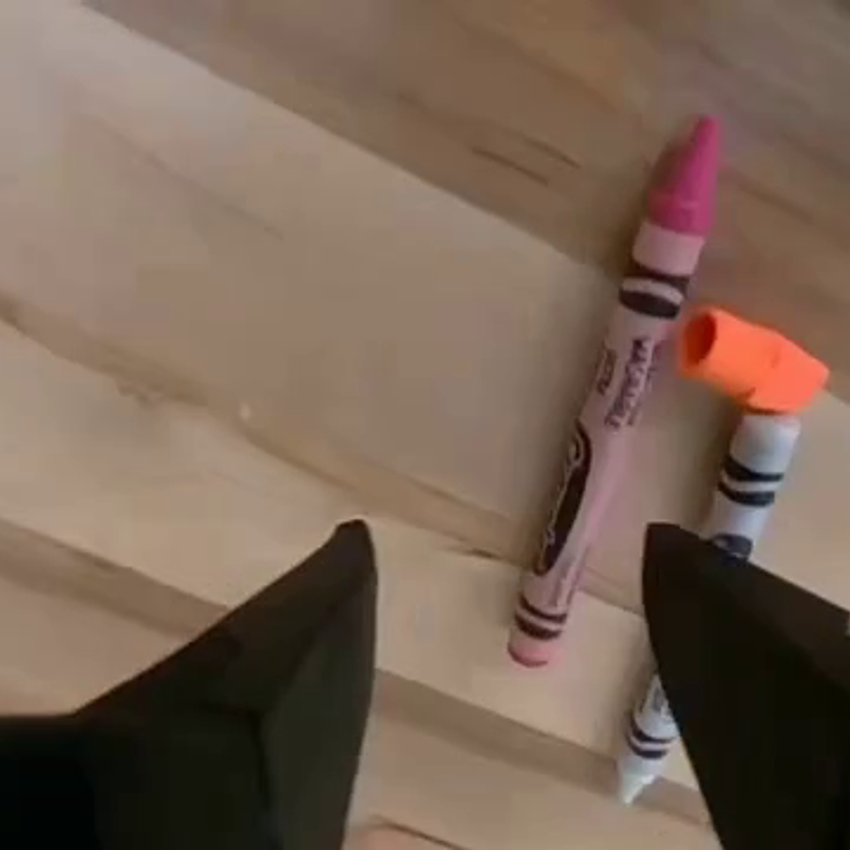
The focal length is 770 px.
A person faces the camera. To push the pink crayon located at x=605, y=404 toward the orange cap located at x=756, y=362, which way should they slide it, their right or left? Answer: left
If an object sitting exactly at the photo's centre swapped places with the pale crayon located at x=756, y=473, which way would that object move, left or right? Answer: right
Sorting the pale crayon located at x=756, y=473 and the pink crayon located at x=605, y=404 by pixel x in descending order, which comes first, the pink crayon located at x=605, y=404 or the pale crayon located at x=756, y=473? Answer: the pale crayon
